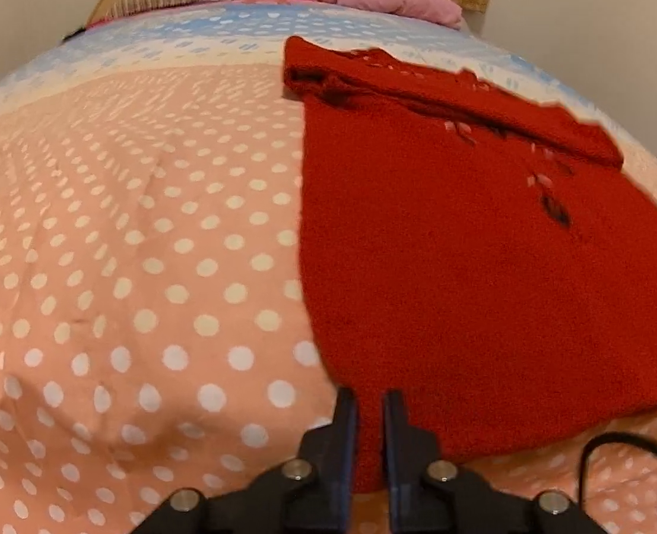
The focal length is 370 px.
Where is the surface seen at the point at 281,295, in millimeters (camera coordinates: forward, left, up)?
(145, 19, -11)

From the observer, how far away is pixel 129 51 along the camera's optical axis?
0.460 metres

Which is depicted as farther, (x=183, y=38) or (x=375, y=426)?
(x=183, y=38)

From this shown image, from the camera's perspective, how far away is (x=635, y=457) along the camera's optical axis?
0.368 ft

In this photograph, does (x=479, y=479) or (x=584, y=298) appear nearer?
(x=479, y=479)

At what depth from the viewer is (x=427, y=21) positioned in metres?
1.176

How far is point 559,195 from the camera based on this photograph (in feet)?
0.717

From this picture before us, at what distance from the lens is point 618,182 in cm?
27.0

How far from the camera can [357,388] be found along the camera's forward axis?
117mm

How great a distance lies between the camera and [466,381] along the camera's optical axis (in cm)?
12.1

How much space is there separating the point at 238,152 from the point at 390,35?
67.0cm

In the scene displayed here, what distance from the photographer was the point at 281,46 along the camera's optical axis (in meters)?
0.462

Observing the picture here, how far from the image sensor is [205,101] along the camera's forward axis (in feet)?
0.948

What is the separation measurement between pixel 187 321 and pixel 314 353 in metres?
0.051

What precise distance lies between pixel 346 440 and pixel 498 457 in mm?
68

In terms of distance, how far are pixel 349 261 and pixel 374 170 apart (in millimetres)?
75

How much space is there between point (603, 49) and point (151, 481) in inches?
87.10

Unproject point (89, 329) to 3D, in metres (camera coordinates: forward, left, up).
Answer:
(0.126, 0.101, -0.022)

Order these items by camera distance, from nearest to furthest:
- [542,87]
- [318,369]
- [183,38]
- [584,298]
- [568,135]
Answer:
[318,369]
[584,298]
[568,135]
[183,38]
[542,87]

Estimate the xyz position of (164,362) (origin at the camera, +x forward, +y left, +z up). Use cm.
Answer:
(12.1, 6.1, -3.3)

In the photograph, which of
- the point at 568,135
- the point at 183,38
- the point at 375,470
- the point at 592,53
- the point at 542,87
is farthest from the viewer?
the point at 592,53

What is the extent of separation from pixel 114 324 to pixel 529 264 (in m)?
0.195

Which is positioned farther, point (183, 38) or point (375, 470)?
point (183, 38)
